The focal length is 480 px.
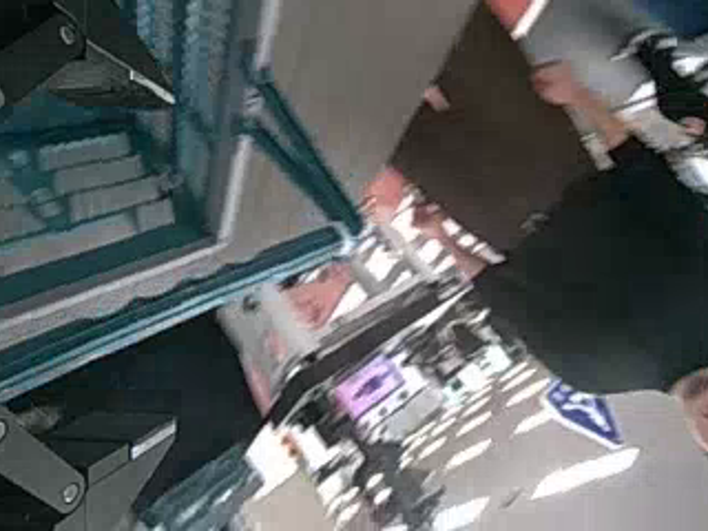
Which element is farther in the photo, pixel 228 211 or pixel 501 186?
pixel 501 186

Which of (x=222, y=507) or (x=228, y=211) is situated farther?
(x=222, y=507)

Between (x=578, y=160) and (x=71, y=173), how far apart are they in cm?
90.6

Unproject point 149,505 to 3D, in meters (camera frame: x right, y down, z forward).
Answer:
(-0.941, 1.117, 2.289)

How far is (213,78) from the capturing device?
0.314 m

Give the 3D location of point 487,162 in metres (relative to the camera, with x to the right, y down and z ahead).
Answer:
(0.291, -0.223, 1.022)

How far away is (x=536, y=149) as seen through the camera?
3.211 ft

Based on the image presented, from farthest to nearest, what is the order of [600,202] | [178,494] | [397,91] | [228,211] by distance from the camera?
[178,494], [600,202], [397,91], [228,211]

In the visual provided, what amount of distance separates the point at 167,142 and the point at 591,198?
2.755ft

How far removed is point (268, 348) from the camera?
253.1 centimetres

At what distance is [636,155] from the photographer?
942mm

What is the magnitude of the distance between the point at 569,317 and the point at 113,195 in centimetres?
88.4

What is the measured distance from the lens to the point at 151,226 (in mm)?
402

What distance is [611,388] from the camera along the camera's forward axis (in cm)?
98.2

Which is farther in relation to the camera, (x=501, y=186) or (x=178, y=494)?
(x=178, y=494)

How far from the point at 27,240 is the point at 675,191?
105.3cm

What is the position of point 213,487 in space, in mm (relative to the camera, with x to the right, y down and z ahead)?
(-677, 1087, 2384)

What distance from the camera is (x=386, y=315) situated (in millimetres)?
2435

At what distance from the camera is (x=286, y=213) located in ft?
2.540

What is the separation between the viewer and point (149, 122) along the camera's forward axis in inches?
16.82

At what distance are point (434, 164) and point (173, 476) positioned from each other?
204.9 cm

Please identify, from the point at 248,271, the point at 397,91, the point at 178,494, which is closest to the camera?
the point at 248,271

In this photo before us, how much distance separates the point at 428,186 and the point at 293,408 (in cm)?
143.7
